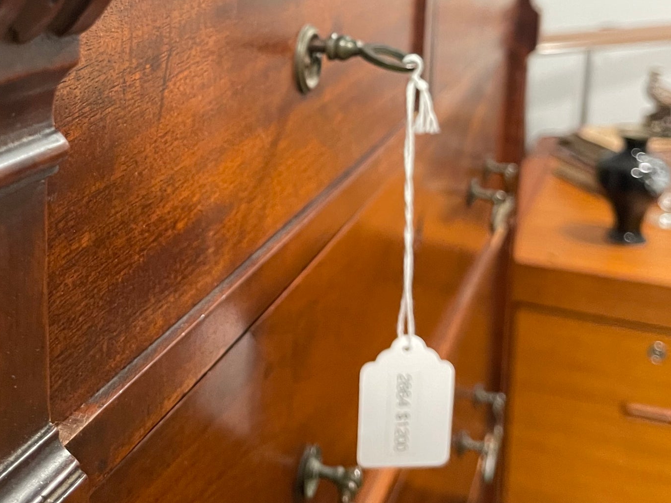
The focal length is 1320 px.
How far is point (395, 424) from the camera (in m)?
0.71
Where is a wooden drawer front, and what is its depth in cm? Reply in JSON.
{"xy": [212, 117], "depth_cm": 51.5}
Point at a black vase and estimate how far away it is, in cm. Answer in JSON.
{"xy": [632, 186], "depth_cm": 161.9}
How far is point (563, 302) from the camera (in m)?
1.62
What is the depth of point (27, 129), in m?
0.38
